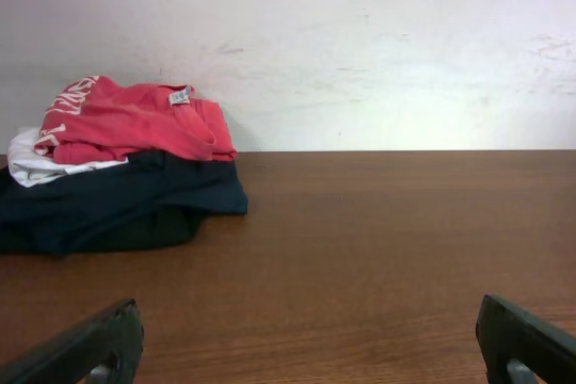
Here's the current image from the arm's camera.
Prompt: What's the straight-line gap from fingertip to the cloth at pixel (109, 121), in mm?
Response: 394 mm

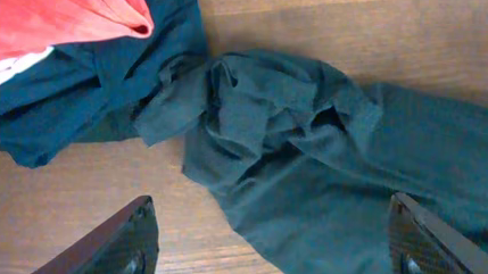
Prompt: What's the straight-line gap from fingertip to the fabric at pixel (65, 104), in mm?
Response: 305 mm

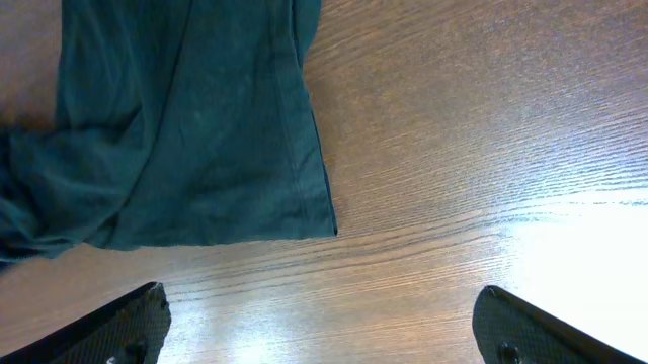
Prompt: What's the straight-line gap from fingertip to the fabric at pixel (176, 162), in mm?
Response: 262 mm

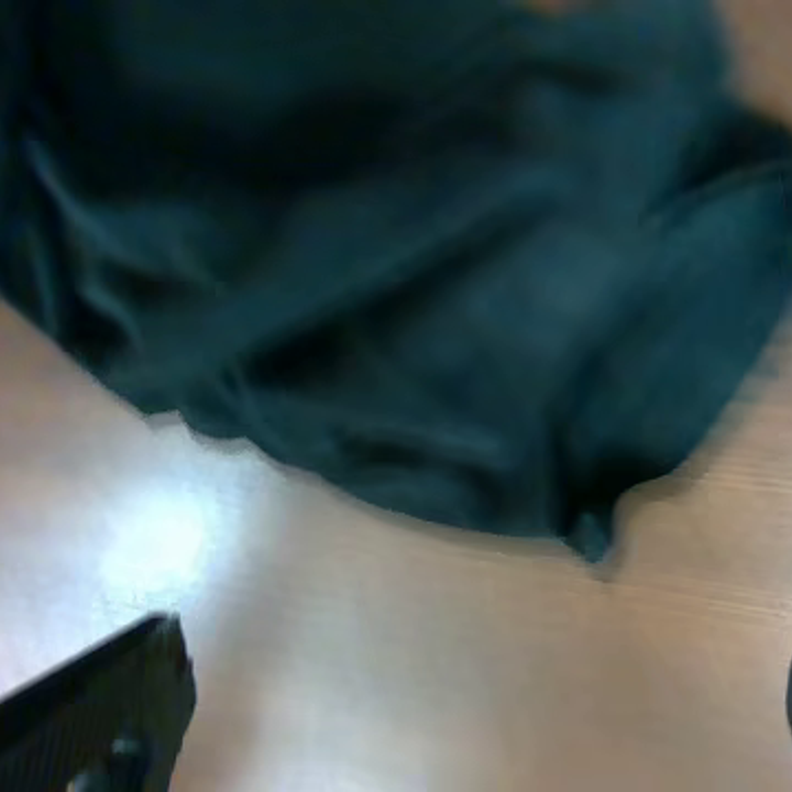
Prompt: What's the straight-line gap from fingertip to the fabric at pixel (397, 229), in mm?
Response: 178 mm

